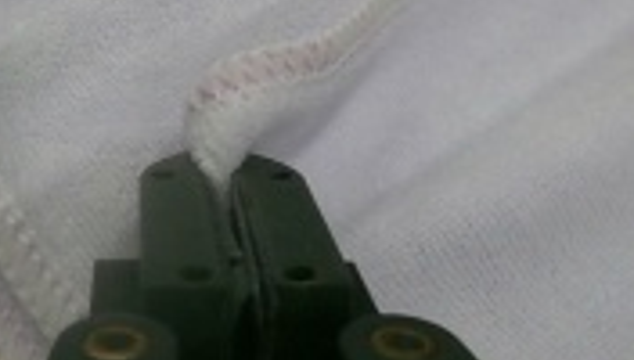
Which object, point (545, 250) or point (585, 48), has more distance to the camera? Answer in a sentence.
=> Of point (545, 250) and point (585, 48), the more remote from the camera is point (585, 48).
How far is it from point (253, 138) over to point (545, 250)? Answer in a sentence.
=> Taking depth into account, point (253, 138) and point (545, 250) are 5.8 cm apart.
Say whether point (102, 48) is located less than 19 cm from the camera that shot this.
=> yes
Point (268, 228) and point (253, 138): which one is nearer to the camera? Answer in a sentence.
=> Of point (268, 228) and point (253, 138), the shallower in depth is point (268, 228).
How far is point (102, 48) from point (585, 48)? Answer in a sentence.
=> In the real scene, point (102, 48) and point (585, 48) are separated by 11.5 cm, point to point.
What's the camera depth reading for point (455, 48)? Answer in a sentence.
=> Looking through the camera, point (455, 48) is about 16.8 cm away.
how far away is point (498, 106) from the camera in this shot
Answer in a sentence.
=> Measured from the camera, point (498, 106) is 16.4 cm away.
